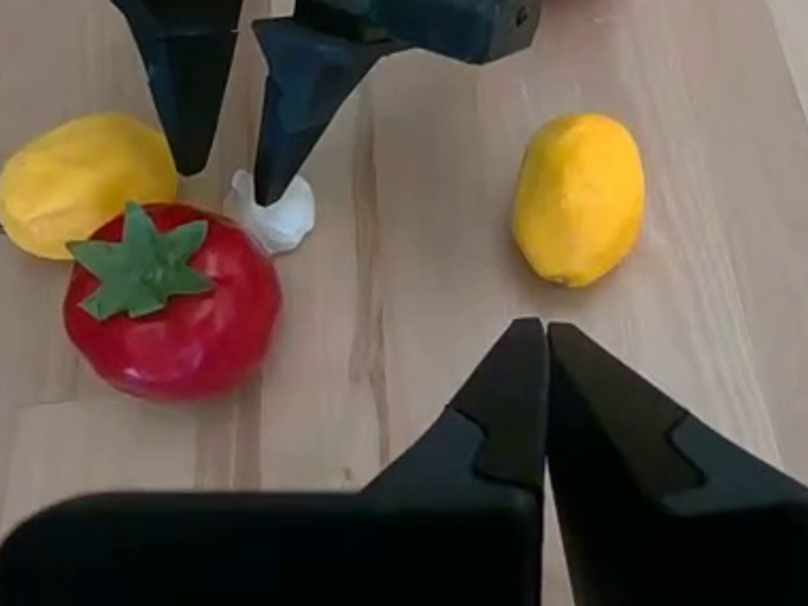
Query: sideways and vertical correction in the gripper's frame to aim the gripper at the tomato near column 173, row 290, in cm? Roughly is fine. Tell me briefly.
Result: The gripper should go 11 cm left and 4 cm down.
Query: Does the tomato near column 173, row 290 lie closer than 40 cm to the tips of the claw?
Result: Yes
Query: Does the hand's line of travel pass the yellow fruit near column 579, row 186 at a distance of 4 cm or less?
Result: Yes
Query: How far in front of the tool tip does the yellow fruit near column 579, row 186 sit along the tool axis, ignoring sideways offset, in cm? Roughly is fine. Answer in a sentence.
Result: The along-axis distance from the fingertips to the yellow fruit near column 579, row 186 works out to 13 cm.
